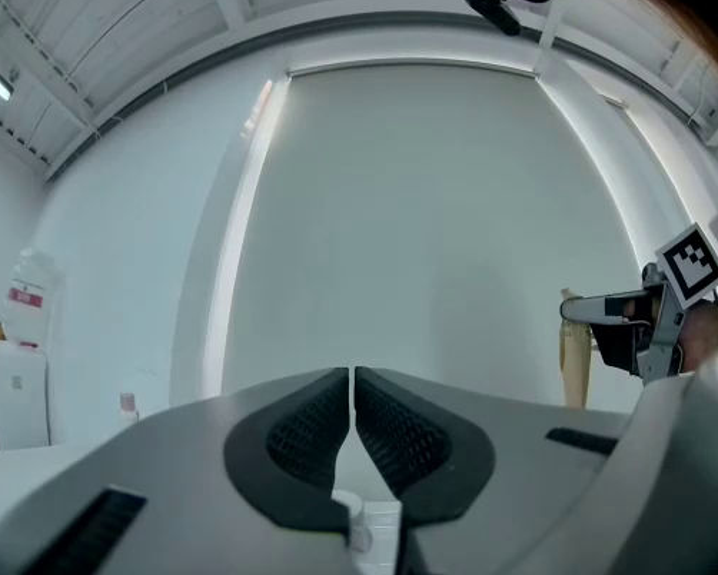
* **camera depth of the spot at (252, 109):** 66 cm
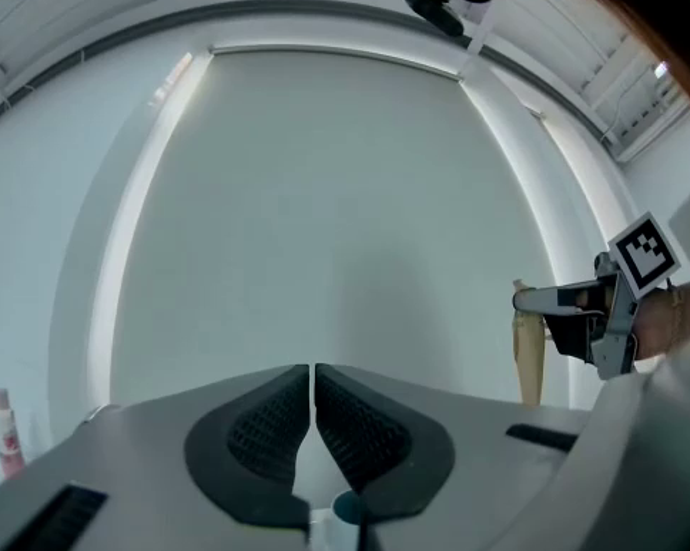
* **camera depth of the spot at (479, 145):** 92 cm
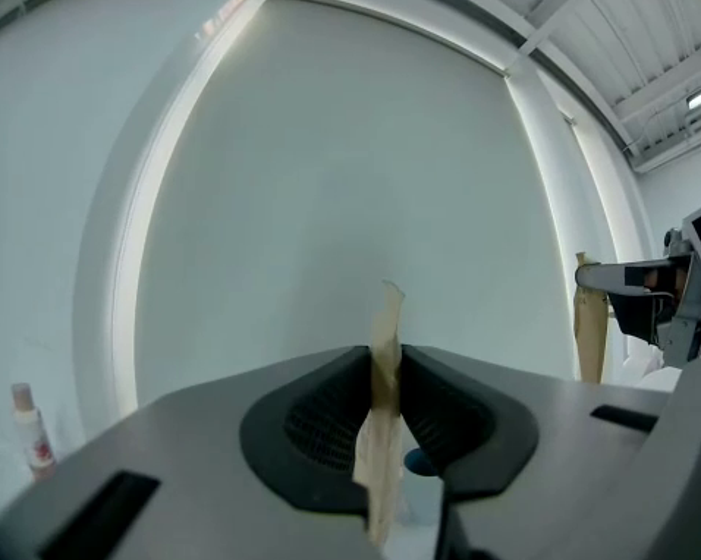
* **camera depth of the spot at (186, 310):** 44 cm
